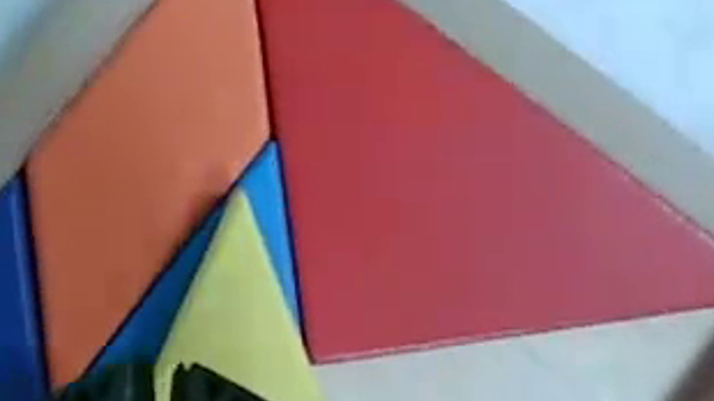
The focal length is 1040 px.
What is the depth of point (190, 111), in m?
0.15
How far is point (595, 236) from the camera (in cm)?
15.0
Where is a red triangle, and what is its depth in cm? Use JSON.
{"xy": [459, 217], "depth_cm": 14.9}
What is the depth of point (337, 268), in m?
0.15
